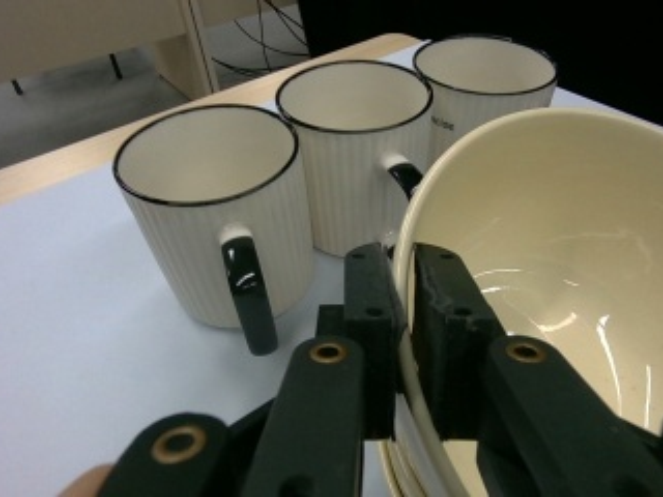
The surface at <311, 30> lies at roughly 1.557 metres from the camera.
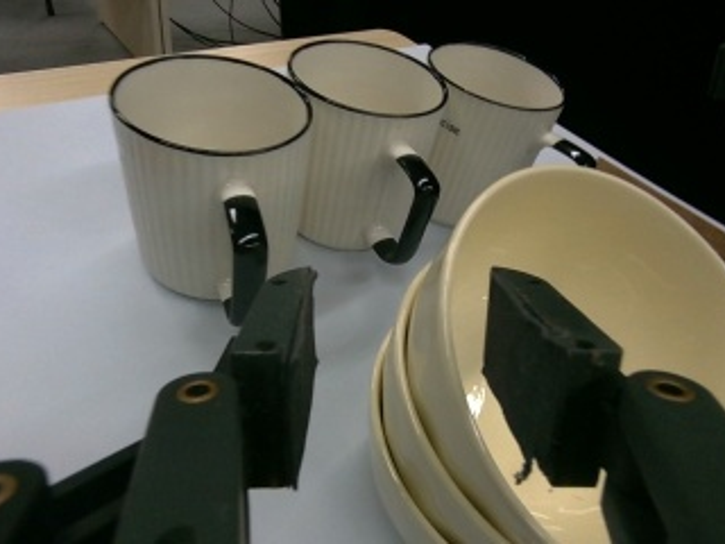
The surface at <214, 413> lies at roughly 0.064 metres from the camera.
